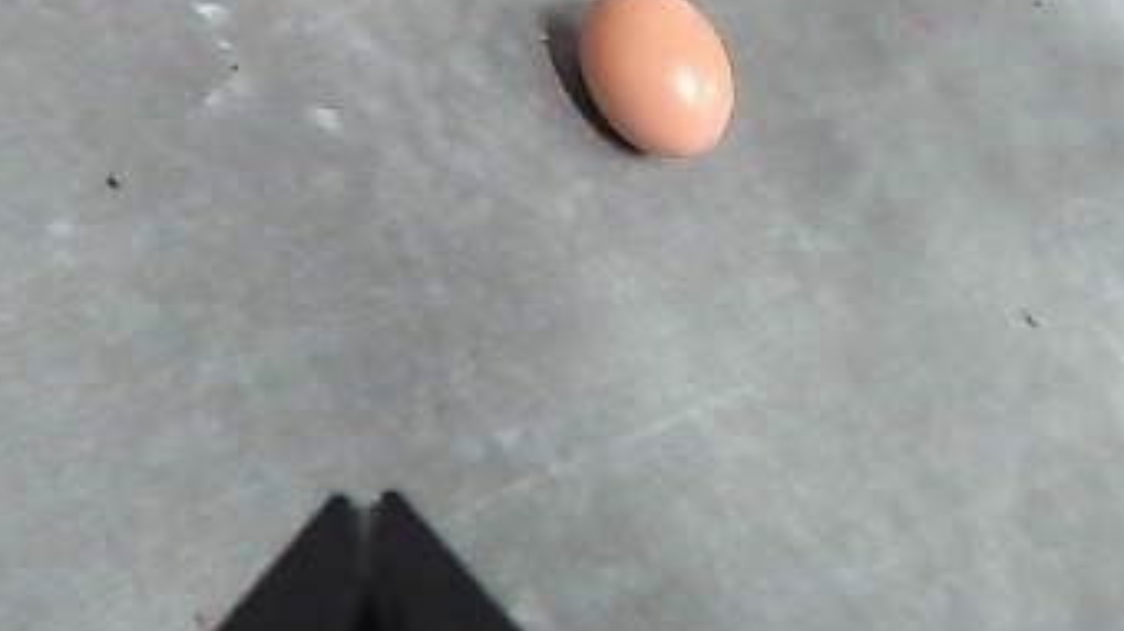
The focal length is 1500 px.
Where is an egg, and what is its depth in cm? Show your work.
Position in the image: (656, 64)
Edge pixels: (594, 102), (718, 40)
Size in pixels = sqrt((718 - 594)**2 + (102 - 40)**2) = 139 px
Physical size ~ 4.6 cm
Depth = focal length * physical size / size in pixels = 1500 * 4.6 / 139 = 49.6 cm
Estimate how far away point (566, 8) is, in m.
0.507
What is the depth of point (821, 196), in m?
0.522
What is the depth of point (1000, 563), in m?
0.470
